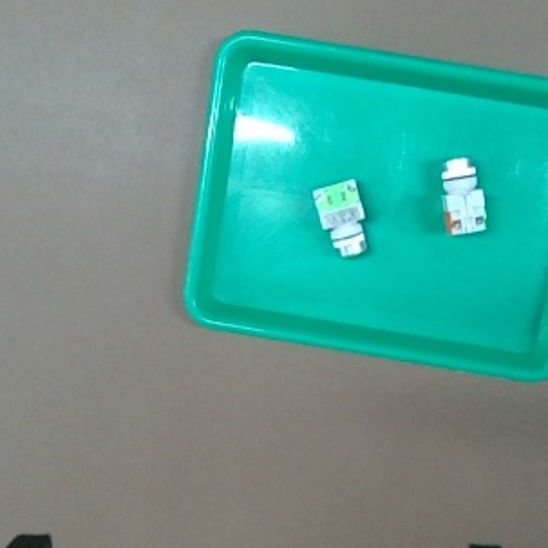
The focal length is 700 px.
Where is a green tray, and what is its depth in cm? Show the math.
Position in the image: (308, 116)
Edge pixels: (375, 353), (422, 58)
Size in the image = √((422 - 375)² + (353 - 58)²) = 299 px
Actual size ≈ 25.0 cm
Depth = focal length × actual size / size in the image = 700 × 25.0 / 299 = 58.5 cm
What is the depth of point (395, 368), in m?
0.643
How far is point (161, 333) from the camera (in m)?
0.647
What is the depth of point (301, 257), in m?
0.630
